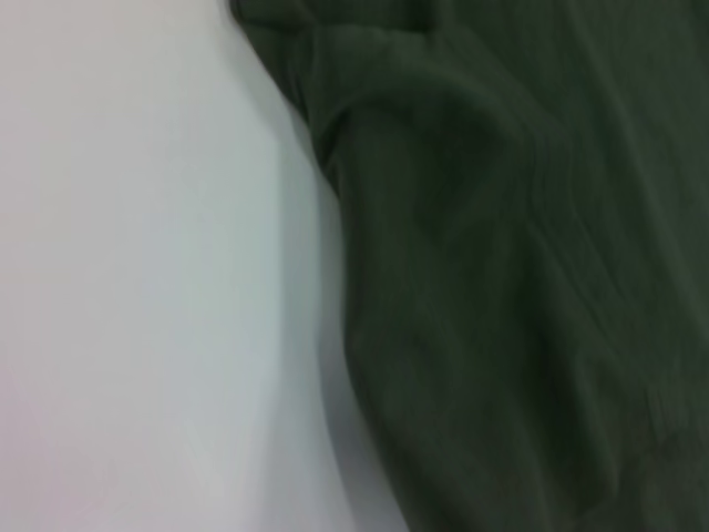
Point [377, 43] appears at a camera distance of 0.217 m.
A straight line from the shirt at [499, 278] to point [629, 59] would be 0.141 m long.
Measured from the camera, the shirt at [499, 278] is 0.238 m away.
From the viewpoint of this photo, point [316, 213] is 0.223 m away.
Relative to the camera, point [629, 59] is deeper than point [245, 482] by 0.115 m.
